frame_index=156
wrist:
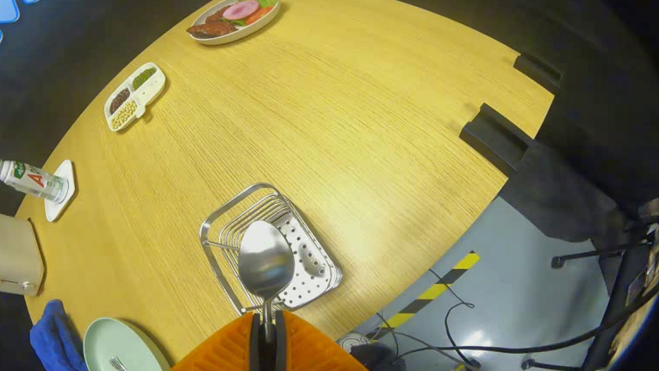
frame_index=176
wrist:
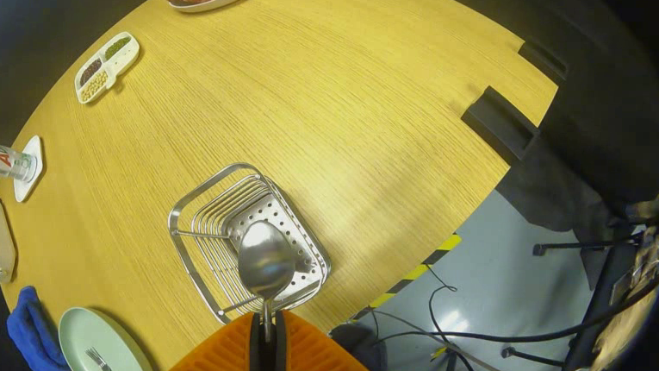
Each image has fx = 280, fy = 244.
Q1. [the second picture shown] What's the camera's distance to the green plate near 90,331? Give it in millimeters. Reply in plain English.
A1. It's about 229 mm away.

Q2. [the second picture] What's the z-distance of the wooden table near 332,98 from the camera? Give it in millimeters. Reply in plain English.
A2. Roughly 296 mm.

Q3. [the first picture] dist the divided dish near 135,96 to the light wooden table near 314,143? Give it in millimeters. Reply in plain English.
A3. Close to 435 mm.

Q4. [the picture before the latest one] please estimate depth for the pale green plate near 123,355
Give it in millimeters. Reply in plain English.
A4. It's roughly 252 mm from the lens.

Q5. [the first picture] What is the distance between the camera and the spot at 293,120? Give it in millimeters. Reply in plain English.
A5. 355 mm, roughly.

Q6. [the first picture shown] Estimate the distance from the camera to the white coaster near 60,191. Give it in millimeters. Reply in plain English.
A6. It's roughly 412 mm from the lens.

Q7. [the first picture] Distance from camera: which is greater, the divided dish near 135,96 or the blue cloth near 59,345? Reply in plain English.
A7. The divided dish is deeper.

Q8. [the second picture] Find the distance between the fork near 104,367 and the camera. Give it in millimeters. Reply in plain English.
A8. Maybe 213 mm.

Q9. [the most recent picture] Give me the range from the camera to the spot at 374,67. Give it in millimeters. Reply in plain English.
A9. It's about 303 mm away.

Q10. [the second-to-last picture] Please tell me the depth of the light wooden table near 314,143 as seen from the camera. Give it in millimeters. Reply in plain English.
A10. The depth is 335 mm.

